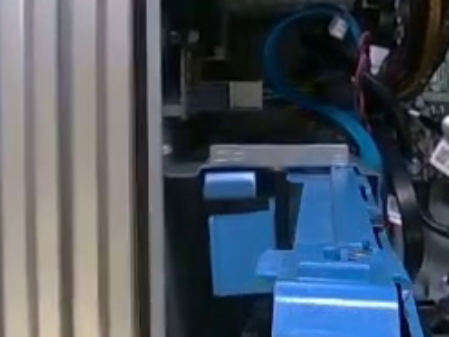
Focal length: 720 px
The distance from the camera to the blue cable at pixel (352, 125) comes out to 27.3 cm.
